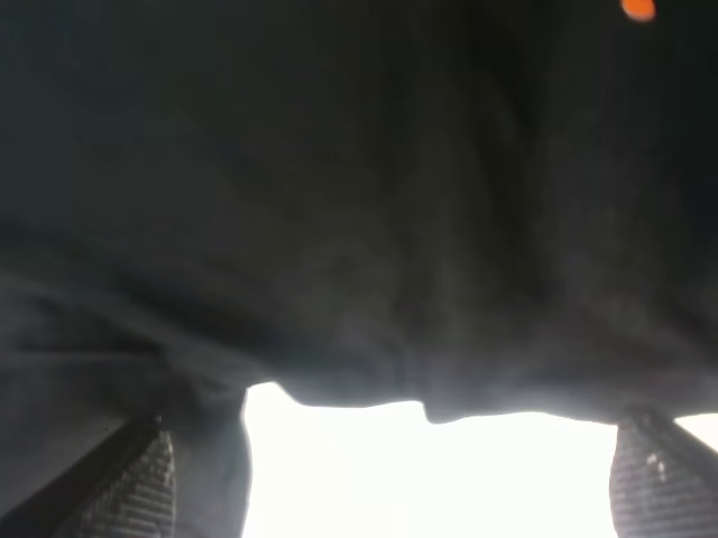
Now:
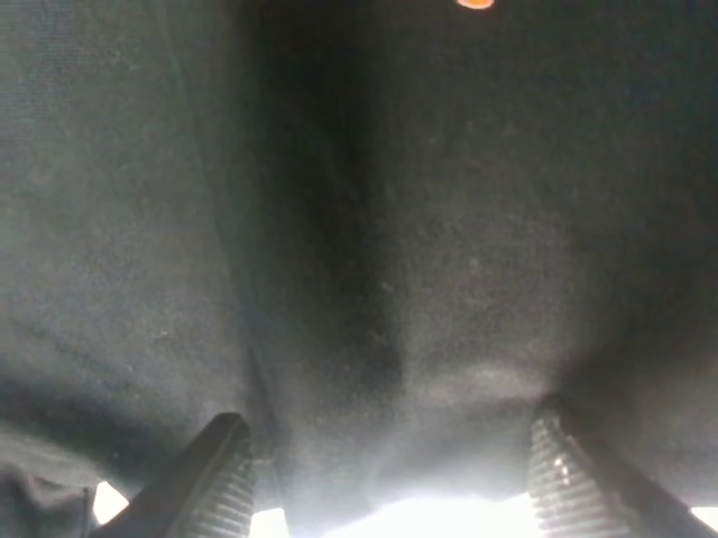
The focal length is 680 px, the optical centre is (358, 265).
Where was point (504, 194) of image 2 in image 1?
[595, 175]
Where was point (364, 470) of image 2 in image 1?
[478, 385]
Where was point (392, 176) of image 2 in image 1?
[514, 160]
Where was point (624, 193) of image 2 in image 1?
[683, 176]
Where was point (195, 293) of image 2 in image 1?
[363, 245]
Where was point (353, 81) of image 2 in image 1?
[493, 94]
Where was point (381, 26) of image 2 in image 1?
[515, 57]
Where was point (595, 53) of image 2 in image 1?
[663, 77]
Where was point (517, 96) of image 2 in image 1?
[607, 106]
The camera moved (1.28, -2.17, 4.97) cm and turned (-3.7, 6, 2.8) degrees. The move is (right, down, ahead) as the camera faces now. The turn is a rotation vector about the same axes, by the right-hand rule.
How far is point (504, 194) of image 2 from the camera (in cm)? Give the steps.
Same point in image 1: (595, 175)
Lens distortion: small
Without the rotation = (595, 175) rotated by (3.7, -6, -2.8) degrees = (514, 124)
Parallax in y = 124 - 194 = -70 px
Pixels from centre = 124 - 265 = -141 px
Depth = (focal length × move down - pixels from centre × move ahead) / parallax = (680 × (-2.17) - (-141) × 4.97) / (-70) = (-1475.6 - (-700.77)) / (-70) = -774.83 / (-70) = 11.1 cm
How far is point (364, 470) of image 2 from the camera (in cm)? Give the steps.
Same point in image 1: (478, 385)
Lens distortion: small
Without the rotation = (478, 385) rotated by (3.7, -6, -2.8) degrees = (409, 335)
Parallax in y = 335 - 470 = -135 px
Pixels from centre = 335 - 265 = 70 px
Depth = (focal length × move down - pixels from centre × move ahead) / parallax = (680 × (-2.17) - 70 × 4.97) / (-135) = (-1475.6 - 347.9) / (-135) = -1823.5 / (-135) = 13.5 cm
